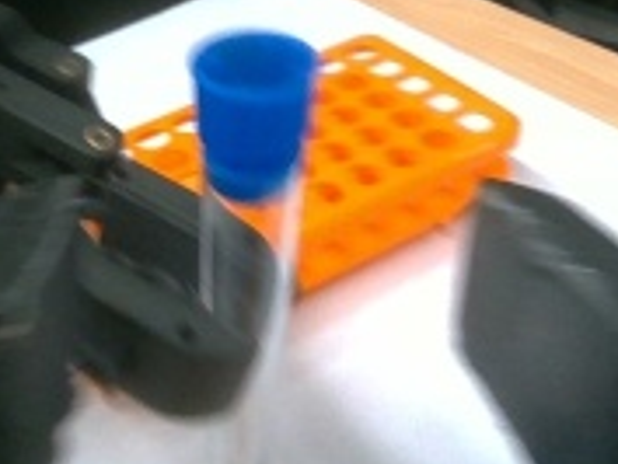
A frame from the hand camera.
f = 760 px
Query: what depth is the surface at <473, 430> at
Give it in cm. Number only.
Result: 31.7
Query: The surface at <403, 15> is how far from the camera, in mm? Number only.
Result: 605
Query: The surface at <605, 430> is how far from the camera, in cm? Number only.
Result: 7.2
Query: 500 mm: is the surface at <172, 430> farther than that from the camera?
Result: no
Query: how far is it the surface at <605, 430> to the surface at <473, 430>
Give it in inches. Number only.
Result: 10.0
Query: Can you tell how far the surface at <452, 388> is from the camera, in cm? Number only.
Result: 33.2
